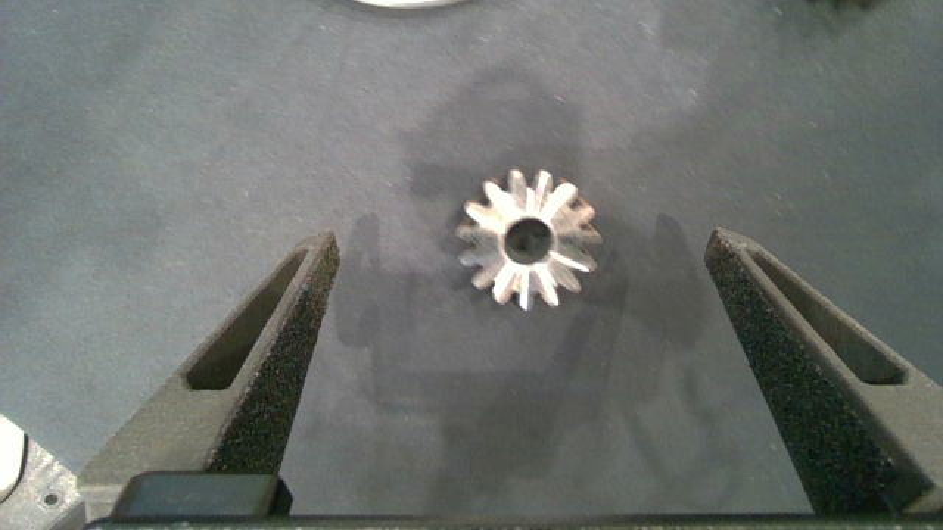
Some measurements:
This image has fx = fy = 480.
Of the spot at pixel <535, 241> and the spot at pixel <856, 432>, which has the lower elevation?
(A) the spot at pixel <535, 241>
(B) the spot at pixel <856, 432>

(A)

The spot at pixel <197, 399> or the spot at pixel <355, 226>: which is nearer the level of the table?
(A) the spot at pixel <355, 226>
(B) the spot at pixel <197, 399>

(A)

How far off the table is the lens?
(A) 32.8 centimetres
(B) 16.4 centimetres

(B)

